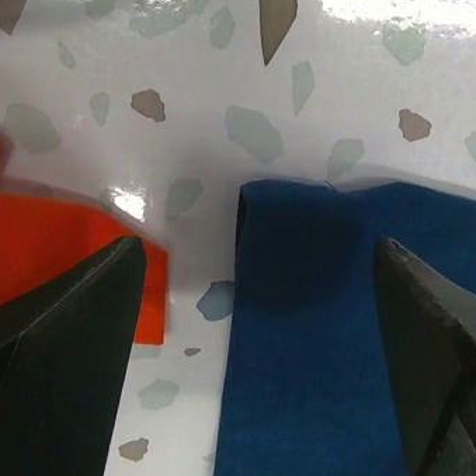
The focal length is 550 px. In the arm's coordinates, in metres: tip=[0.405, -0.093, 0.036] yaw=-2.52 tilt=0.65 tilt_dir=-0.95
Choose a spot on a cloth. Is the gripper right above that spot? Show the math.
Cloth: pixel (308, 406)
Where the gripper would land: (259, 227)
Offset right in the picture ≈ 0.016 m
Offset up in the picture ≈ -0.064 m
Picture right, in the arm's axes = (cos(yaw), sin(yaw)) = (cos(-2.52), sin(-2.52)) = (-0.813, -0.582)
Picture up, in the arm's axes = (-sin(yaw), cos(yaw)) = (0.582, -0.813)
Move = offset right * picture right + offset up * picture up = 0.016 * (-0.813, -0.582) + (-0.064) * (0.582, -0.813) = (-0.050, 0.043) m
Goal = tip + move = (0.405, -0.093) + (-0.050, 0.043) = (0.355, -0.050) m
Length of the move = sqrt((-0.050)^2 + 0.043^2) = 0.066 m
Lined up (within 0.02 m)? 0.066 >= 0.02, so no
